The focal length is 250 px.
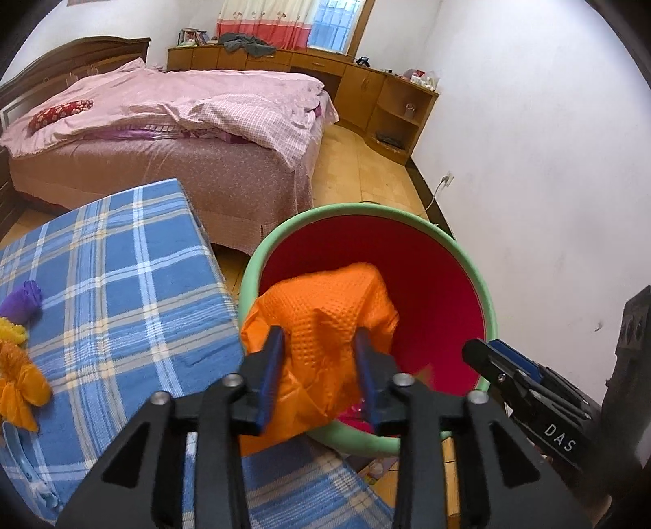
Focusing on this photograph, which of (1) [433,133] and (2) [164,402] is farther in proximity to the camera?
(1) [433,133]

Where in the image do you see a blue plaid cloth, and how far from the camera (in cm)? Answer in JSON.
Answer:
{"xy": [121, 293], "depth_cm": 15.7}

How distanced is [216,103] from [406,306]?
0.697 metres

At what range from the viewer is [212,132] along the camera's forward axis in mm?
573

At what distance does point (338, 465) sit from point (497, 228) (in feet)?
3.779

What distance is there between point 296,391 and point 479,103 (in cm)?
173.9

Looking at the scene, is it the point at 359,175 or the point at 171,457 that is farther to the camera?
the point at 359,175

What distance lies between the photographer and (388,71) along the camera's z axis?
2272mm

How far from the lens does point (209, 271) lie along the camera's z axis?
197 mm

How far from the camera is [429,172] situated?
5.451 ft

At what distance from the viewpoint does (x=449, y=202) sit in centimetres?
134.8

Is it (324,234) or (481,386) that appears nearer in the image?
(481,386)

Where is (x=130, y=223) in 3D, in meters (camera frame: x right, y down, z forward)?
(-0.205, -0.049, 0.207)

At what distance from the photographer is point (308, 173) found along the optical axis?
0.689 metres

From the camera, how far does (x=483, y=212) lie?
103.0 cm

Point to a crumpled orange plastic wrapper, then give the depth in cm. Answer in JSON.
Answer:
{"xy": [325, 309], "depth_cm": 11.4}

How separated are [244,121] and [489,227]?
108.9 centimetres

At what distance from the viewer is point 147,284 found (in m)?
0.171

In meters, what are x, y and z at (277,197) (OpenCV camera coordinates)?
(-0.122, -0.198, 0.658)
